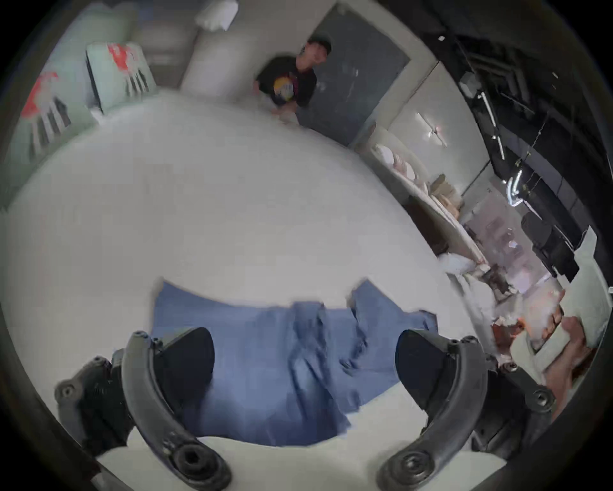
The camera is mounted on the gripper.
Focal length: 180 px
<question>Depth reading at pixel [235, 308]? Tell me briefly.</question>
<answer>Pixel [235, 308] has a depth from the camera of 18.4 centimeters.</answer>
<question>Work out how far pixel [282, 227] is from the camera's viewpoint. Tell me briefly.</question>
<answer>Pixel [282, 227] sits 32.4 centimeters from the camera.</answer>
<question>What depth does the camera see pixel [232, 223] at? Answer in a sentence.</question>
<answer>In this image, the depth of pixel [232, 223] is roughly 27.2 centimeters.</answer>
<question>What depth does the camera see pixel [173, 290] at? Tell me briefly.</question>
<answer>The z-distance from the camera to pixel [173, 290] is 15.8 centimeters.</answer>
<question>Guess how far pixel [403, 175] is from the lens. Tell me briefly.</question>
<answer>The camera sees pixel [403, 175] at a depth of 256.5 centimeters.</answer>
<question>Pixel [385, 162] — depth? Answer in a sentence.</question>
<answer>As far as I can tell, pixel [385, 162] is 238.0 centimeters from the camera.</answer>
